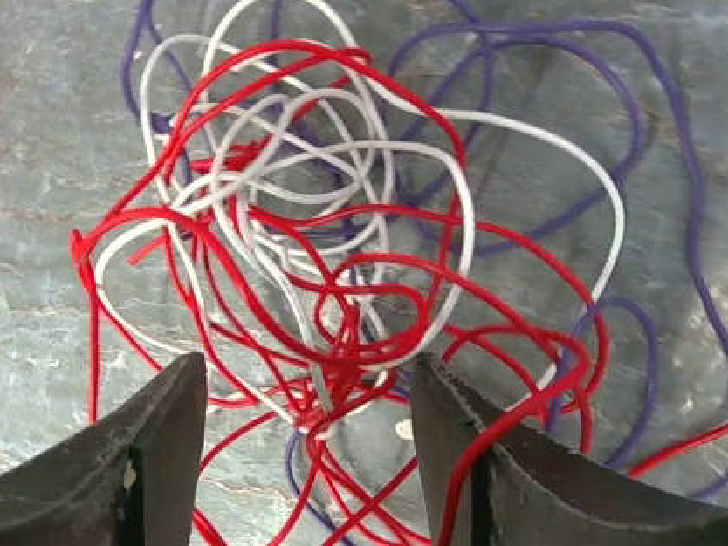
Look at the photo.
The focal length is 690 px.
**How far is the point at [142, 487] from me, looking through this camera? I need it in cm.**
9.0 cm.

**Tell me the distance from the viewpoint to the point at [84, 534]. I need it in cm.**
6.8 cm.

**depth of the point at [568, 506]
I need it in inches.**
2.7 in.

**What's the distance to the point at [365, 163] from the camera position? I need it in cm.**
17.3 cm.

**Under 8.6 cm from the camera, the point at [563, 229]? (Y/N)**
N.

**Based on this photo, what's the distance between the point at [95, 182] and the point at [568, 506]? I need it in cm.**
18.6 cm.

